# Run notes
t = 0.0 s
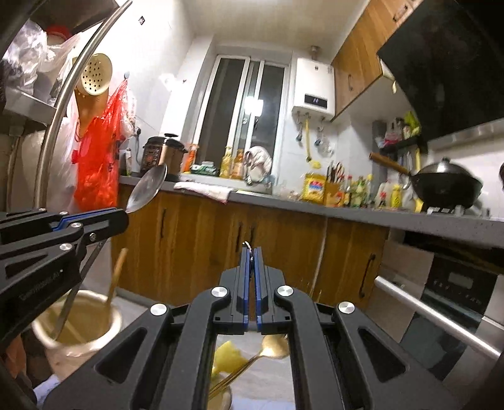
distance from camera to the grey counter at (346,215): 69.3cm
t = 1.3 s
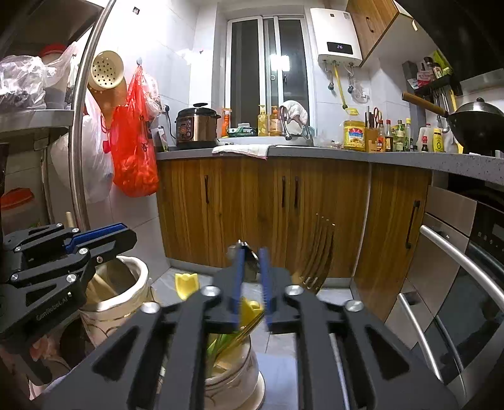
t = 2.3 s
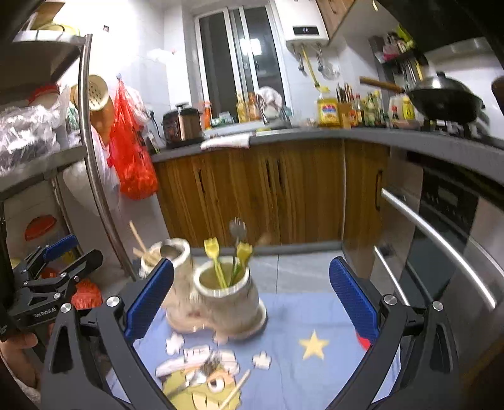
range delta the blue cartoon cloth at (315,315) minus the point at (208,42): -105.7cm
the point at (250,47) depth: 134.6cm
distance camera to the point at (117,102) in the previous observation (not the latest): 67.4cm
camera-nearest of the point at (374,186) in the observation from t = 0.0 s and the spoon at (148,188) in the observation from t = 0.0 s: The spoon at (148,188) in the observation from t = 0.0 s
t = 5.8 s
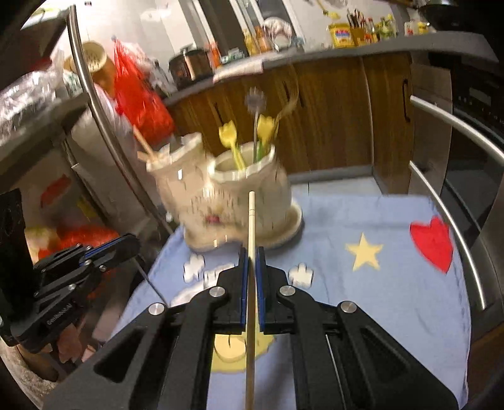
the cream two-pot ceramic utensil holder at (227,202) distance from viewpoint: 21.4cm
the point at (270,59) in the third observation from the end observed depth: 136.7cm
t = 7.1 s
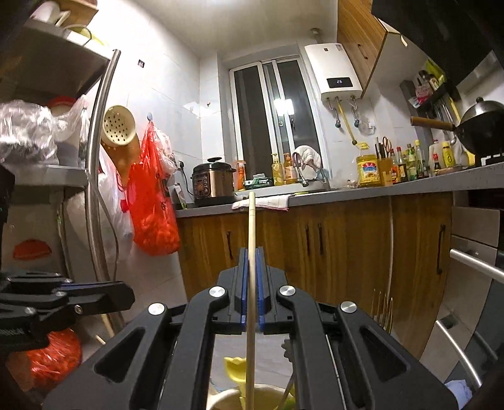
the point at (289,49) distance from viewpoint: 141.8cm
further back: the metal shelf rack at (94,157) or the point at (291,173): The point at (291,173)
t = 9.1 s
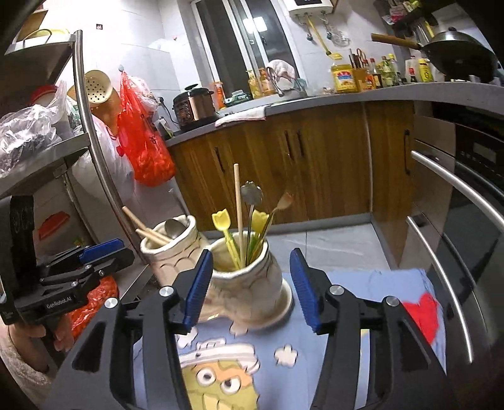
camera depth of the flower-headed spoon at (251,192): 20.9cm
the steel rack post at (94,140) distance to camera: 37.4cm
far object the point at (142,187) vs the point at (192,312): The point at (142,187)
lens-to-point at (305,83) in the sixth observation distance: 116.8cm
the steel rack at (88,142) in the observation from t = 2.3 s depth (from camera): 37.4cm
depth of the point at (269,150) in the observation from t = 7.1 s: 163.9cm
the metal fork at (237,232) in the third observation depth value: 26.4cm
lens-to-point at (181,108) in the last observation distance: 106.1cm
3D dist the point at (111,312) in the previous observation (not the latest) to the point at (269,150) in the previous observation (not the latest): 167.5cm
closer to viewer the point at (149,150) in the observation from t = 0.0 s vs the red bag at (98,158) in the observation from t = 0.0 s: The red bag at (98,158) in the observation from t = 0.0 s
